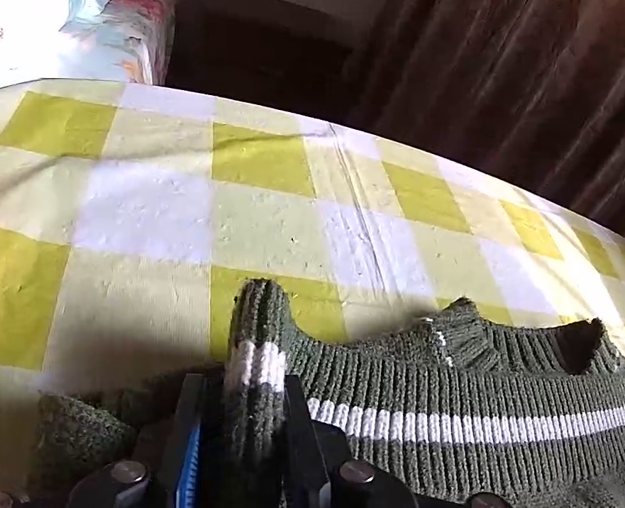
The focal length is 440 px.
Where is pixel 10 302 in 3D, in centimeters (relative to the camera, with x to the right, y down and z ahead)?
(-10.5, 1.6, 12.5)

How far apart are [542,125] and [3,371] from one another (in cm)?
89.4

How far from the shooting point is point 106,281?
0.148 m

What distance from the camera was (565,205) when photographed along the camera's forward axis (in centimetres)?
66.6

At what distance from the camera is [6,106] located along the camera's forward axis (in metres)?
0.185

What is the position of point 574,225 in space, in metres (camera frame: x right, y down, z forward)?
(0.263, -0.030, 0.379)

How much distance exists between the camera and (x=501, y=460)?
138mm

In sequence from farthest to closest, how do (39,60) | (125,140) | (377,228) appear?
(39,60)
(377,228)
(125,140)

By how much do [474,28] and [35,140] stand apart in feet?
3.598

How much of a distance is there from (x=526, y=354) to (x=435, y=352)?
0.213 feet

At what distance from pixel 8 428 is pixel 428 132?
1.167 metres

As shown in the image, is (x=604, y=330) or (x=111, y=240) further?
(x=604, y=330)

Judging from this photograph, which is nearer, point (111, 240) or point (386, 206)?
point (111, 240)

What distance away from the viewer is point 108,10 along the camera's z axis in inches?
32.81

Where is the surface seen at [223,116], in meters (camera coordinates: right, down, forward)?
(-0.053, -0.085, 0.254)

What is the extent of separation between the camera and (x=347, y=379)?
0.460 ft

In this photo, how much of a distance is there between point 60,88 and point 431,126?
1039 millimetres

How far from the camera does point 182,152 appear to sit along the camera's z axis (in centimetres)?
21.6

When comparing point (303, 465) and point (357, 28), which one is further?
point (357, 28)

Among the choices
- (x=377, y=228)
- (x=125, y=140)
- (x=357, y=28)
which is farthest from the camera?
(x=357, y=28)

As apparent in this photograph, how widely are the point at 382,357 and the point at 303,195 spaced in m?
0.105

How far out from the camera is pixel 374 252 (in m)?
0.220

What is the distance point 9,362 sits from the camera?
0.368 feet
